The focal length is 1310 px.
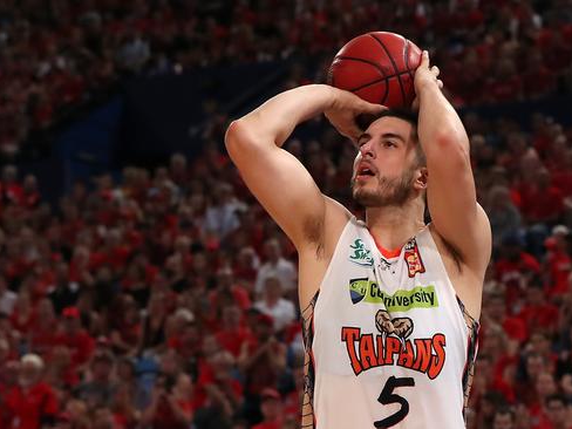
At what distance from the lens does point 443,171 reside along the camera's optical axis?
3987mm

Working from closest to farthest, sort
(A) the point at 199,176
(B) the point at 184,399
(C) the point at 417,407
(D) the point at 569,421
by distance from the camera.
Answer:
(C) the point at 417,407 < (D) the point at 569,421 < (B) the point at 184,399 < (A) the point at 199,176

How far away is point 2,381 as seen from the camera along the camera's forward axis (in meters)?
11.8

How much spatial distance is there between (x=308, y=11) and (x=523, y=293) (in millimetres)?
8356

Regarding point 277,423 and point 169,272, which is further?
point 169,272

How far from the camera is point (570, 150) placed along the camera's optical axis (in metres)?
12.5

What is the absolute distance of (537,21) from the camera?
15561mm

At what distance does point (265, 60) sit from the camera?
17810 mm

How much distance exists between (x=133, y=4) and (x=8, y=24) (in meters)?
2.38

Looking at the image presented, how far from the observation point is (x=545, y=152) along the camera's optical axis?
1302cm

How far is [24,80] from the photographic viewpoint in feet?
63.8

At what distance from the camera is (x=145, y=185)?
1555 cm

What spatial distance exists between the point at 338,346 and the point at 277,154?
0.62m

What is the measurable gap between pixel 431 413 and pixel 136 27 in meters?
16.3

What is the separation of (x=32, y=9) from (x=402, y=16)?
7140mm

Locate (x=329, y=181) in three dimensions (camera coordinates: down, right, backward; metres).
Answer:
(-0.34, 0.45, -13.48)

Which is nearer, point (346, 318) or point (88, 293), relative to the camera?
point (346, 318)

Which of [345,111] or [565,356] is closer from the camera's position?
[345,111]

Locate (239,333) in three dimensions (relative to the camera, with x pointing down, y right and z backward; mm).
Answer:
(1019, -396, -11175)

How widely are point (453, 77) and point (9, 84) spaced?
732 centimetres

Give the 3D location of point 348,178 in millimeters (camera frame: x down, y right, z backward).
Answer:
(-365, 640, -13341)

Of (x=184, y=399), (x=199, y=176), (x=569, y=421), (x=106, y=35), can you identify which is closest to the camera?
(x=569, y=421)

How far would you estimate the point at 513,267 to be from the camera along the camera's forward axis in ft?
36.6
